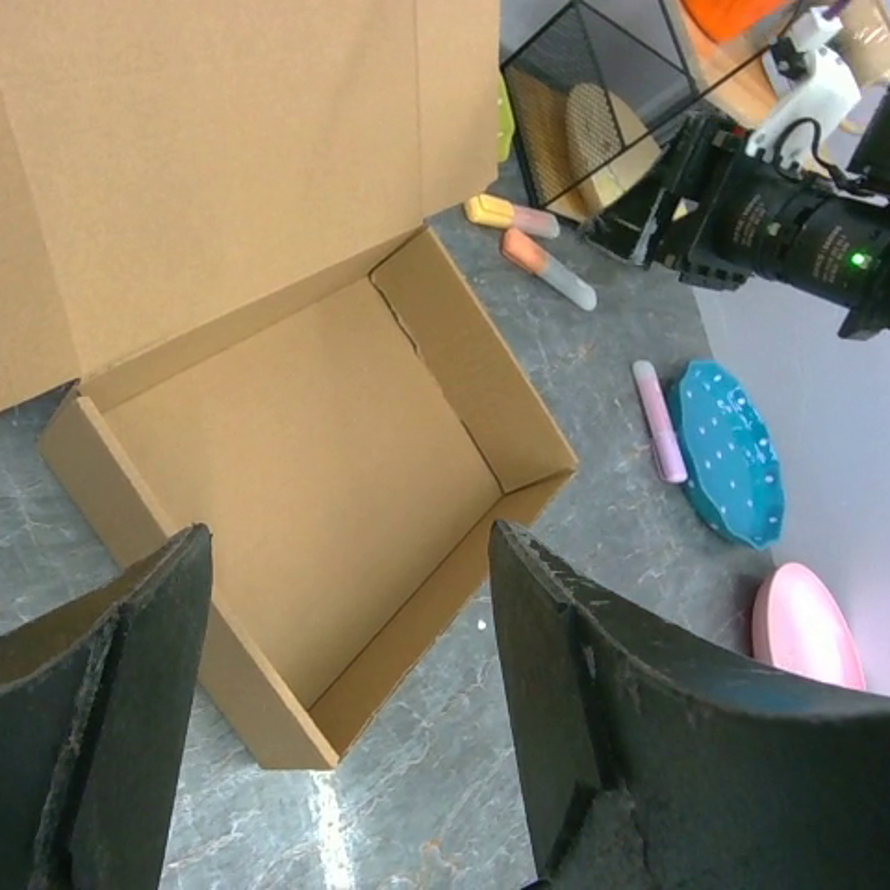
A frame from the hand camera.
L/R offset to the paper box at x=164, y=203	7.5 centimetres left.
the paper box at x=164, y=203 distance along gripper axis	17.9 centimetres.
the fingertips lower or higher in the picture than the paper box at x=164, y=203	Lower.
